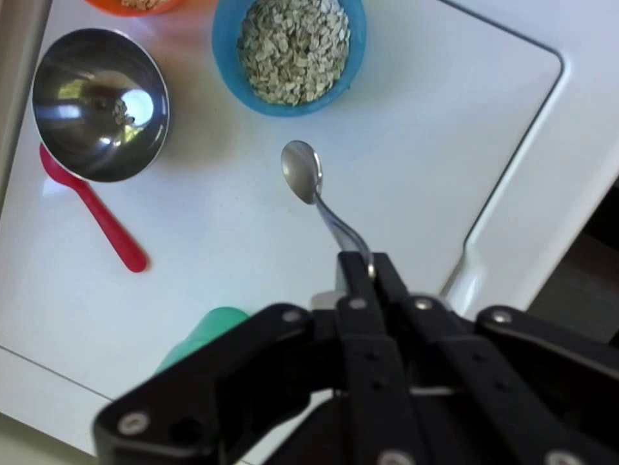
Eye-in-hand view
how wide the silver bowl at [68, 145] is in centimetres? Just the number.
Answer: 10.8
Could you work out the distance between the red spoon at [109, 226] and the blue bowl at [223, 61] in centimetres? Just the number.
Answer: 19.7
